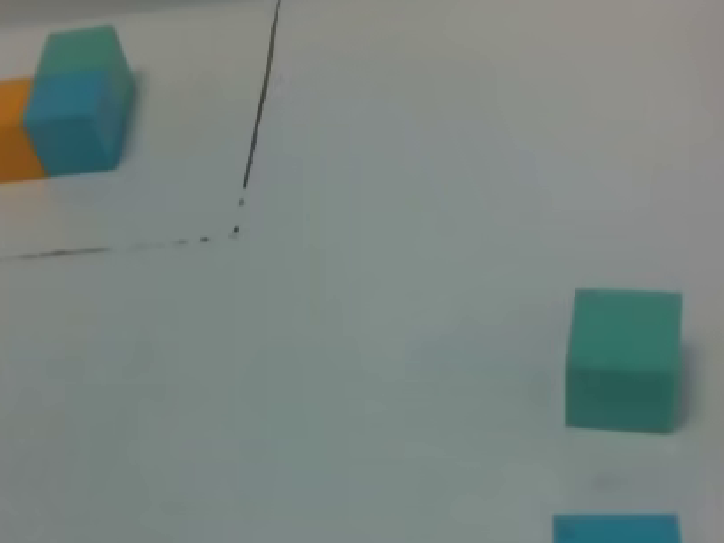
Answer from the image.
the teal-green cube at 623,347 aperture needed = 0.038m
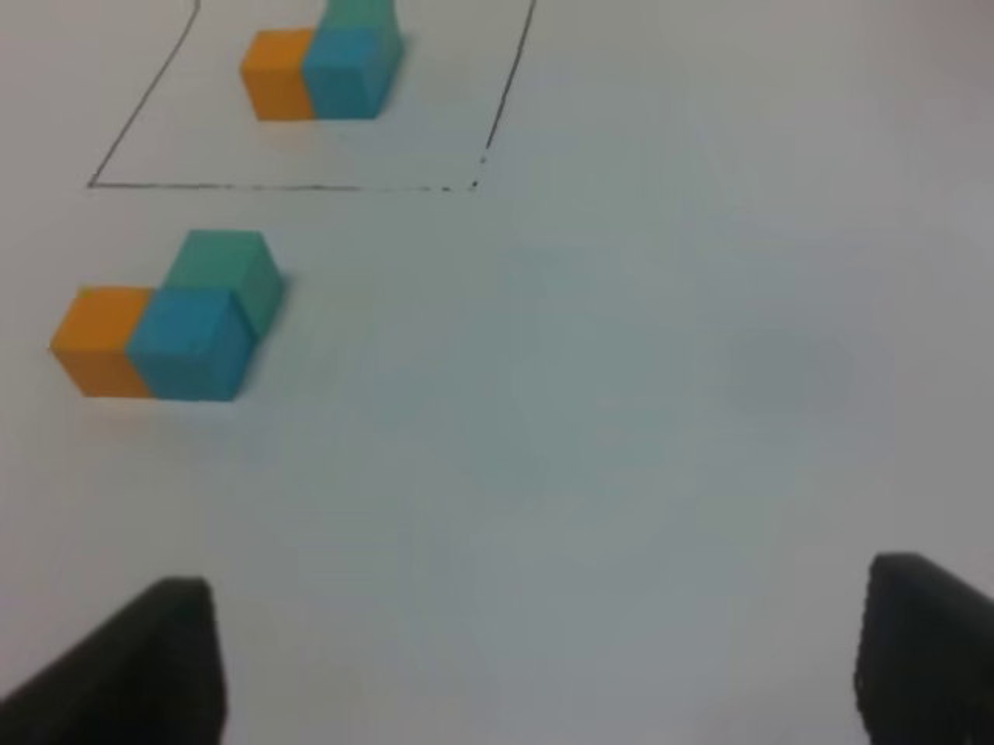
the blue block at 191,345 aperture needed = 0.058m
